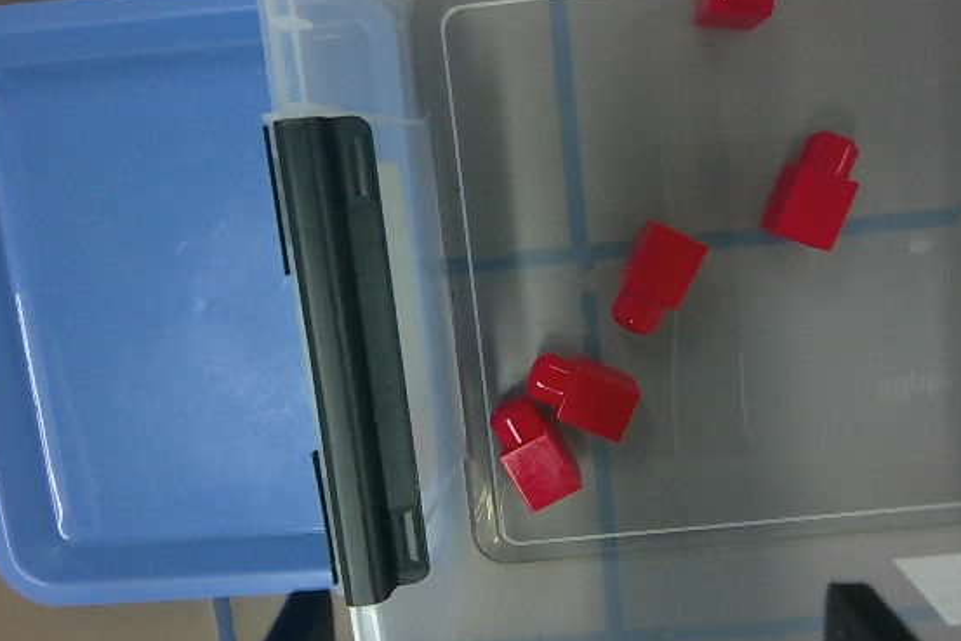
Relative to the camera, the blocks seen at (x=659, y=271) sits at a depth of 41.2 centimetres.
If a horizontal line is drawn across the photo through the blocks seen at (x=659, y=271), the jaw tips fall below it.
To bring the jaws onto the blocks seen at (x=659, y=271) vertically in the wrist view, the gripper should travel 5.2 centimetres up.
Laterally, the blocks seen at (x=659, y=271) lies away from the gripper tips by 6.3 centimetres right.
